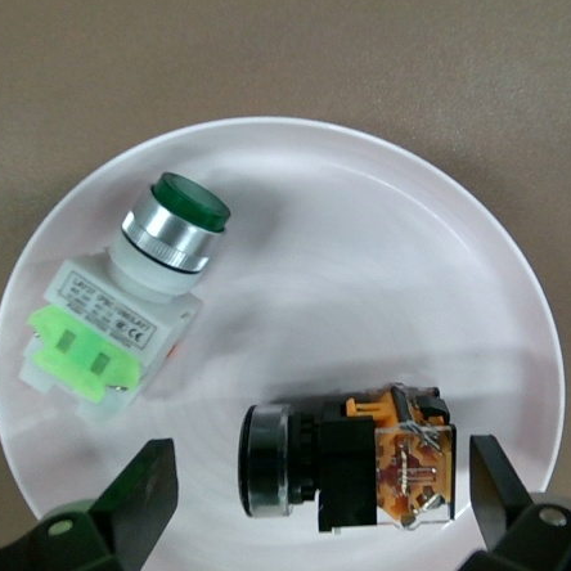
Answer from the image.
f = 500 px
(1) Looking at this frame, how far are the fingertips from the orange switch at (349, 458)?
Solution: Looks like 0.014 meters.
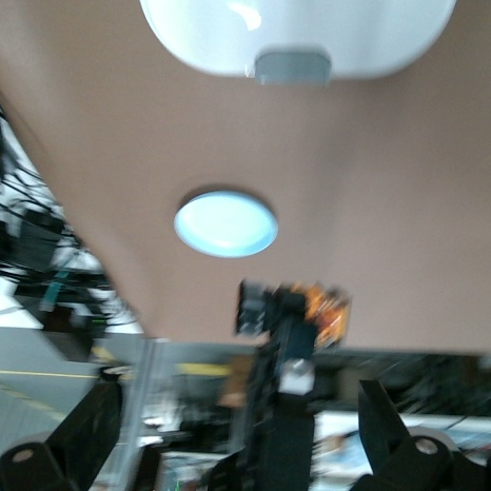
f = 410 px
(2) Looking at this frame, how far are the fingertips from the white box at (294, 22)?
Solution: Looks like 0.279 meters.
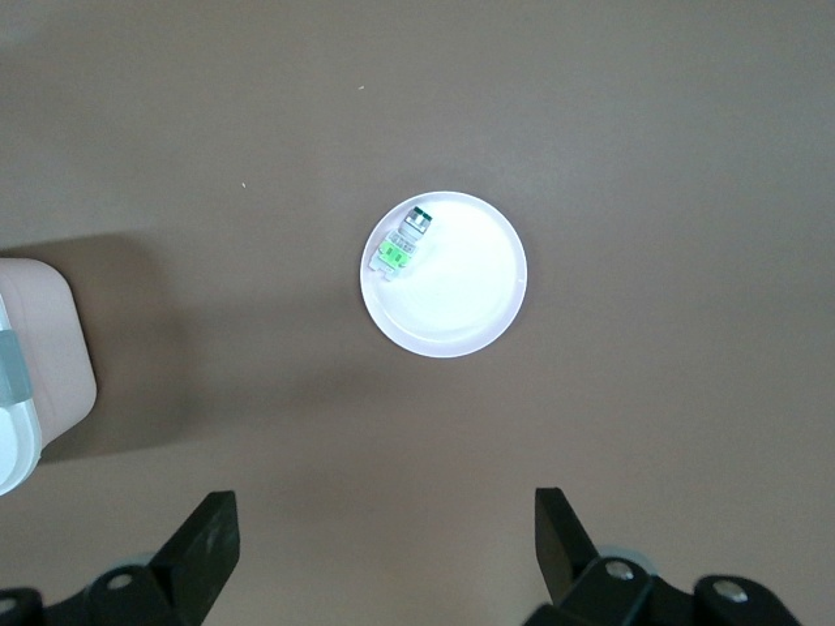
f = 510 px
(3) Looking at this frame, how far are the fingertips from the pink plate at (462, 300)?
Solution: Looks like 0.425 meters.
